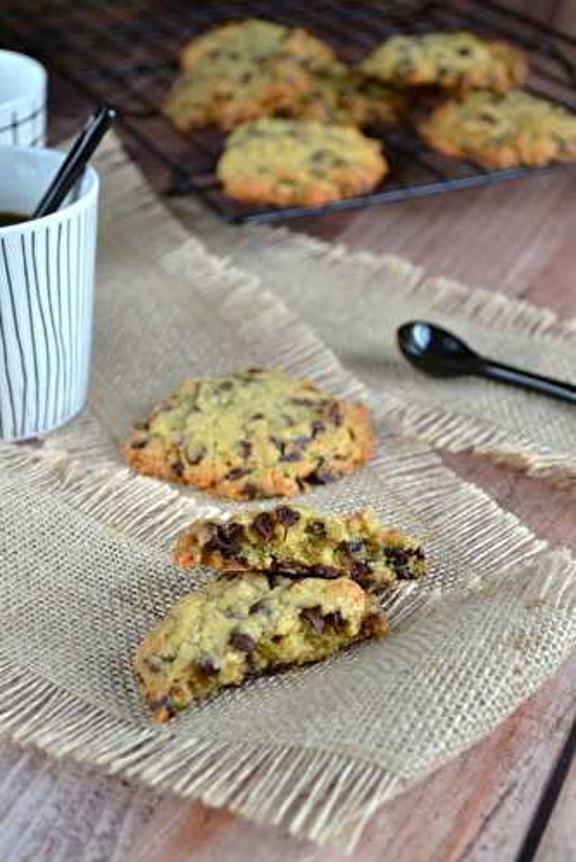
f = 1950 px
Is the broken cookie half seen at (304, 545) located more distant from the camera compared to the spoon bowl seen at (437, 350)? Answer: no
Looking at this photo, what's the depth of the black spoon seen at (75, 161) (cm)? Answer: 63.5 centimetres
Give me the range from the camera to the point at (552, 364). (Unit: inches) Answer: 28.0 inches
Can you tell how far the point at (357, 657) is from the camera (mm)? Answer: 561 millimetres
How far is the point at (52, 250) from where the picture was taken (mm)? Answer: 626 millimetres
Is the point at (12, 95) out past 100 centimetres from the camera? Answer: no
